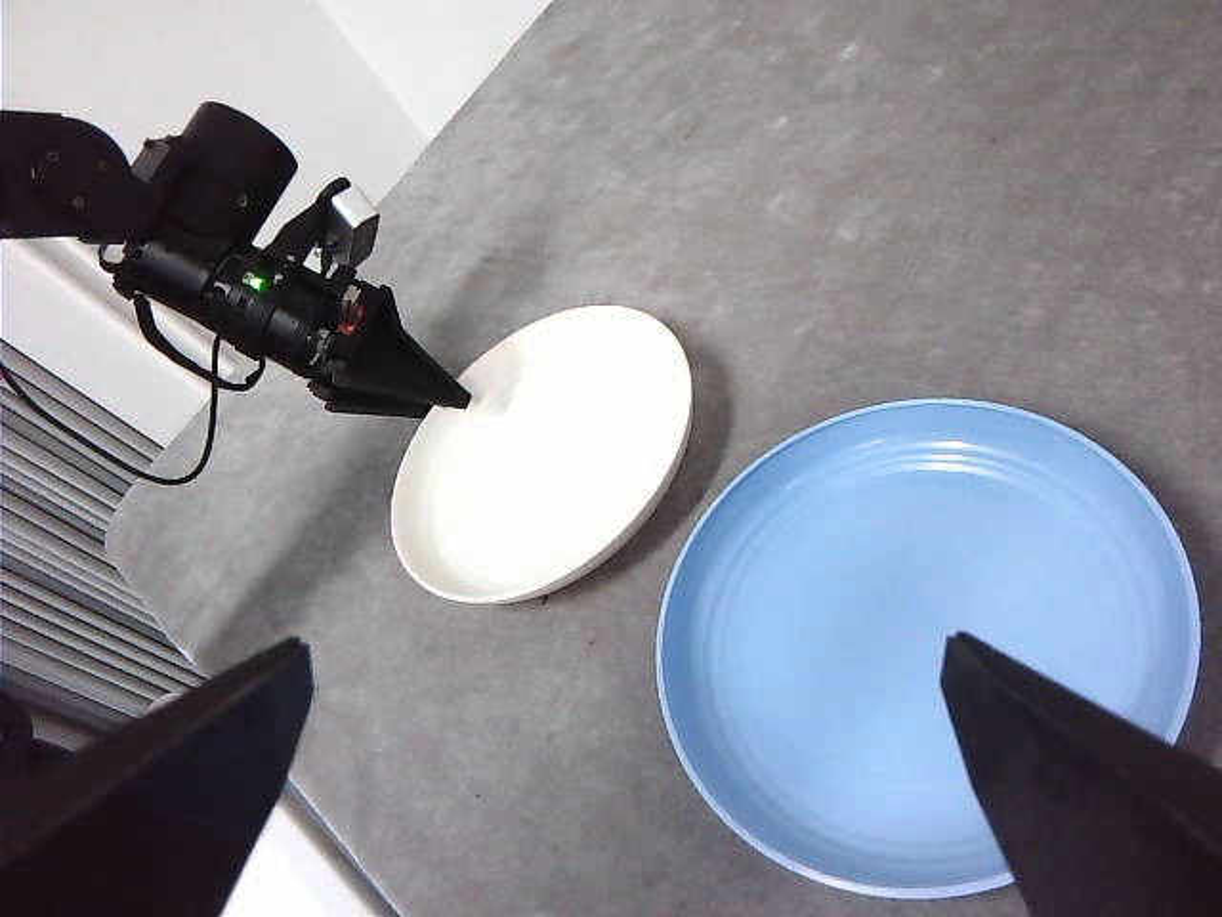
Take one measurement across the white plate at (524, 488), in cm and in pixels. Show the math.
Real size: about 19.4 cm
Edges: (419, 581), (669, 331)
Size in the image = sqrt((669 - 419)^2 + (581 - 331)^2) = 354 px
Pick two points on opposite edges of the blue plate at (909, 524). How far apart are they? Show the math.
Real size: about 19.6 cm
Edges: (717, 813), (1120, 465)
Size in the image = sqrt((1120 - 717)^2 + (813 - 465)^2) = 532 px
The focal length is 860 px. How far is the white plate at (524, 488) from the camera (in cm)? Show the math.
Distance = focal length * real size / size in the image = 860 * 19.4 / 354 = 47.1 cm
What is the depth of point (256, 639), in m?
0.550
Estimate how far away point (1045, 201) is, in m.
0.433
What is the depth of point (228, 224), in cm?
45.0
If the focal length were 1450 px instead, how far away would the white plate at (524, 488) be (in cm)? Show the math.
Distance = focal length * real size / size in the image = 1450 * 19.4 / 354 = 79.5 cm
